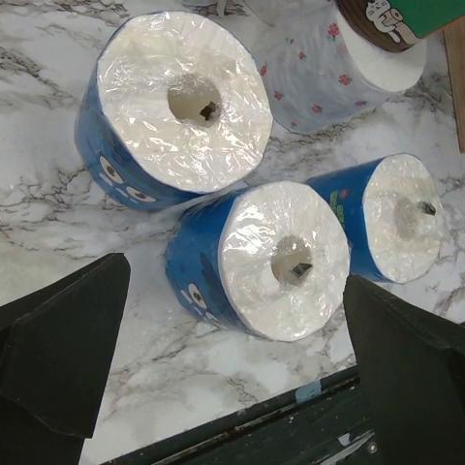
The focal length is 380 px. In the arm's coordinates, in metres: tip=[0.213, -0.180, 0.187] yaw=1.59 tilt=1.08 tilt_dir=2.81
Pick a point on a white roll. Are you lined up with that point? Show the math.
White roll: at (325, 75)
Going straight down, the gripper lands at: (118, 279)
Offset right in the image ≈ 0.136 m
Offset up in the image ≈ 0.166 m
Image right, in the arm's axes = (cos(yaw), sin(yaw)) = (cos(1.59), sin(1.59)) = (-0.019, 1.000)
Image up, in the arm's axes = (-sin(yaw), cos(yaw)) = (-1.000, -0.019)
Move = offset right × image right + offset up × image up = 0.136 × (-0.019, 1.000) + 0.166 × (-1.000, -0.019) = (-0.169, 0.133) m
Goal = tip + move = (0.213, -0.180) + (-0.169, 0.133) = (0.044, -0.047) m
Length of the move = √((-0.169)² + 0.133²) = 0.215 m
Lined up (within 0.02 m)? 0.215 ≥ 0.02, so no
